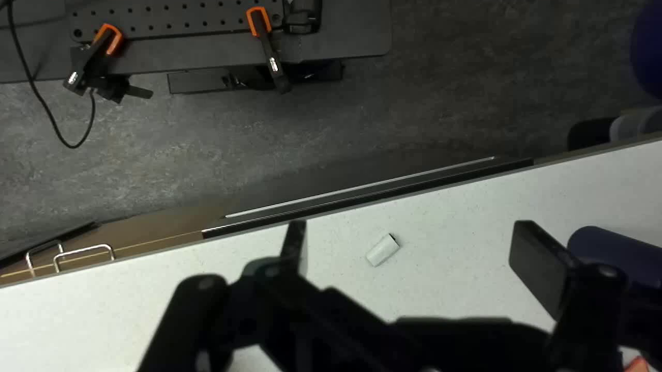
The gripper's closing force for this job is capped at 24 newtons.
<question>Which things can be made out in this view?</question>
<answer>There are orange-and-black clamps, a dark bench, a black cable, a pale countertop with a small white cylinder on it, metal handles and a black gripper.</answer>
<question>Camera-to-spot at pixel (x=236, y=74) range? Measure in feet. No need to be exact.</question>
<answer>4</answer>
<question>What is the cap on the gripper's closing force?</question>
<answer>24 newtons</answer>
<question>Give me the depth of the small white tube @ (x=383, y=249). Measure in feet. No need to be exact.</question>
<answer>2</answer>
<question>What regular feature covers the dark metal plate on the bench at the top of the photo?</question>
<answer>Holes</answer>
<question>I need to know: is the spot at pixel (x=119, y=130) over 2 ft from the camera? (Y/N)</question>
<answer>Y.</answer>
<question>The spot at pixel (x=584, y=89) is it farther from camera than the spot at pixel (x=585, y=177)? (Y/N)</question>
<answer>Y.</answer>
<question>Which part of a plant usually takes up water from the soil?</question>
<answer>The roots</answer>
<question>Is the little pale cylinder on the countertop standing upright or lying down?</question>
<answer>It is lying on its side.</answer>
